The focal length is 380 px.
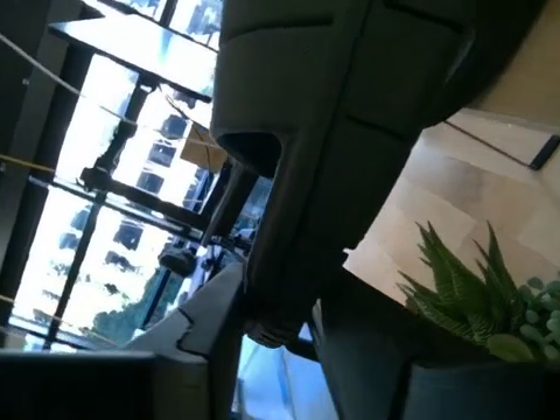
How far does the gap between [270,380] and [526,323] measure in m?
2.693

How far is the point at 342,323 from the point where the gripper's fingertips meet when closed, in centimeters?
2.7

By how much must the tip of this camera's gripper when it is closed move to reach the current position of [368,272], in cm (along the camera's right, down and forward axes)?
(12.0, 6.7, 42.5)

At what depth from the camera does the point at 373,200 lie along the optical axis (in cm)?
8.4

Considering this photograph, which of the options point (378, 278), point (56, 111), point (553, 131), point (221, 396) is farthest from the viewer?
point (56, 111)

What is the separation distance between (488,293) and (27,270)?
388.2cm

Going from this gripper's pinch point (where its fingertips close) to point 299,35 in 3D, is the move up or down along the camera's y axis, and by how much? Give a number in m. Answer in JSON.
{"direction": "up", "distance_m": 0.055}

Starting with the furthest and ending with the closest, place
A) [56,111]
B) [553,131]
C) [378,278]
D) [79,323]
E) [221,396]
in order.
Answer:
[79,323] → [56,111] → [378,278] → [553,131] → [221,396]

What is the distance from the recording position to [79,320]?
344.5 centimetres

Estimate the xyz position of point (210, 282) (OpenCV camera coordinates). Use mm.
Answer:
(-16, 17, 87)

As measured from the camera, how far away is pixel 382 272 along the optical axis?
0.506 meters

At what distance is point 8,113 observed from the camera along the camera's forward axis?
2.785 metres

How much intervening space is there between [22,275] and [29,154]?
1.151 metres

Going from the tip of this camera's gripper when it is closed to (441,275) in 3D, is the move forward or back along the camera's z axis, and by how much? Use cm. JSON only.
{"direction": "forward", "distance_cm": 14.8}

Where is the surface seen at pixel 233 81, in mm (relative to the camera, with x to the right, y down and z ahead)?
(-11, -30, 86)

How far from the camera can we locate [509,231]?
0.356 m

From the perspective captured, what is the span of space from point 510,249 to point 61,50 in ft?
10.882

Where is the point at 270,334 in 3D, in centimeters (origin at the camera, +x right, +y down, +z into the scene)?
(-0.3, 3.4, 10.3)

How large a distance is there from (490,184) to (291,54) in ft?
1.259

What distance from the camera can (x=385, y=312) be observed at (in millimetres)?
75

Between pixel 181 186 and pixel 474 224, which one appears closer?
pixel 474 224

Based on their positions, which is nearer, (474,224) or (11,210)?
(474,224)

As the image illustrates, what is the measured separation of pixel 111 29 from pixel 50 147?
251.1 cm

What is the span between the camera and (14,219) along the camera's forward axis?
3010 millimetres

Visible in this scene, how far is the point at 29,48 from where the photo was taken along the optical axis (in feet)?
8.847

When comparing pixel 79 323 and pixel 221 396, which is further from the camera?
pixel 79 323

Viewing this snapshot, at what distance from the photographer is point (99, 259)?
333.9 cm
